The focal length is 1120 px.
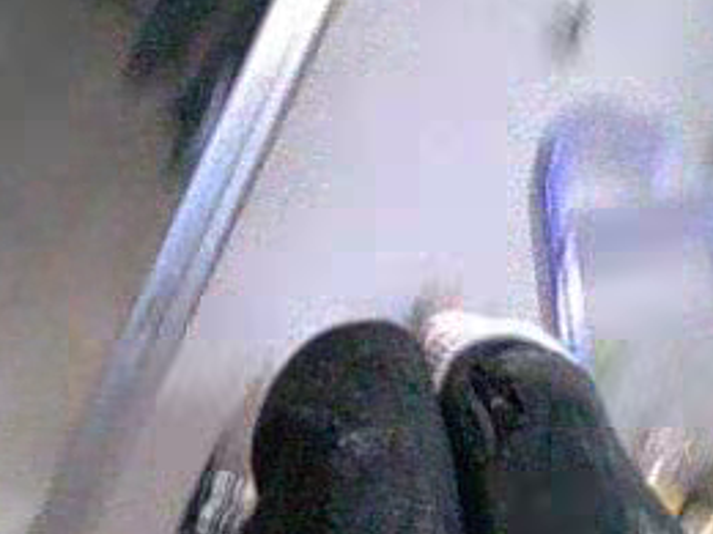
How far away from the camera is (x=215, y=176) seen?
1.19 meters

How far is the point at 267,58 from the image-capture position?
117.8cm

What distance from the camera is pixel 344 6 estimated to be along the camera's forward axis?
46.88 inches

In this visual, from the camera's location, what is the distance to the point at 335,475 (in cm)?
6.9

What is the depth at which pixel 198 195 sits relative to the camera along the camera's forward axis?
3.887 feet

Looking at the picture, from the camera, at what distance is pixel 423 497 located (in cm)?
7.0

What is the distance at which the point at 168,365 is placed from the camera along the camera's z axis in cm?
118.9

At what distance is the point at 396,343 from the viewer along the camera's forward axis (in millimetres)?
86

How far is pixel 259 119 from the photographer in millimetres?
1184
